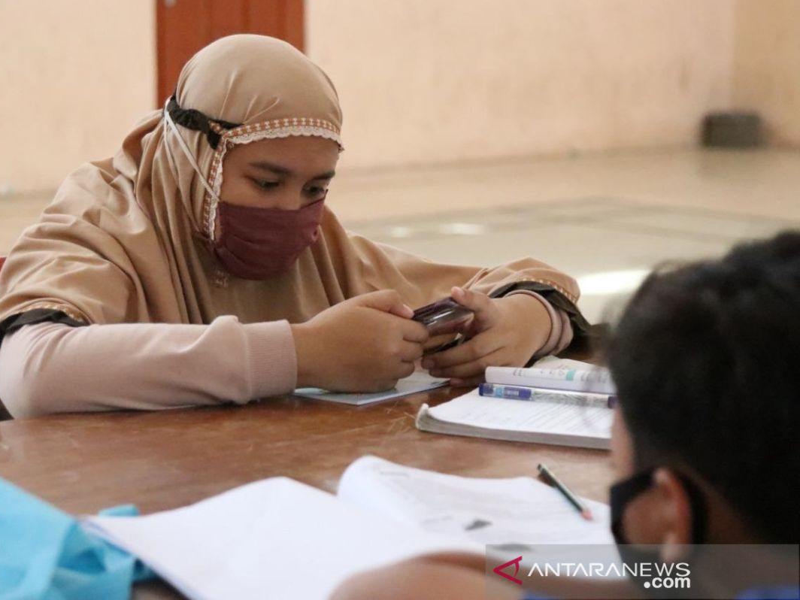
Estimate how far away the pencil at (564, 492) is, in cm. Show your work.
Edge pixels: (537, 466), (591, 520)
Real size across the line of sight ≈ 6.0 cm
Size in pixels = √((591 - 537)² + (520 - 466)²) = 76 px
Focal length ≈ 2450 px
Depth = focal length · real size / size in pixels = 2450 · 6.0 / 76 = 193.4 cm
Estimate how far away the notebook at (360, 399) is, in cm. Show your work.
Edge pixels: (294, 394), (447, 382)
Real size across the line of sight ≈ 13.8 cm
Size in pixels = √((447 - 294)² + (394 - 382)²) = 153 px
Depth = focal length · real size / size in pixels = 2450 · 13.8 / 153 = 221.0 cm
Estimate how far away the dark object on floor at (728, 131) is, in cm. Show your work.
Edge pixels: (699, 130), (764, 130)
Real size across the line of sight ≈ 29.6 cm
Size in pixels = 764 - 699 = 65 px
Depth = focal length · real size / size in pixels = 2450 · 29.6 / 65 = 1115.7 cm
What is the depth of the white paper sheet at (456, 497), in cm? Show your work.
Edge pixels: (338, 489), (608, 525)
Real size across the line of sight ≈ 20.8 cm
Size in pixels = √((608 - 338)² + (525 - 489)²) = 272 px
Depth = focal length · real size / size in pixels = 2450 · 20.8 / 272 = 187.4 cm
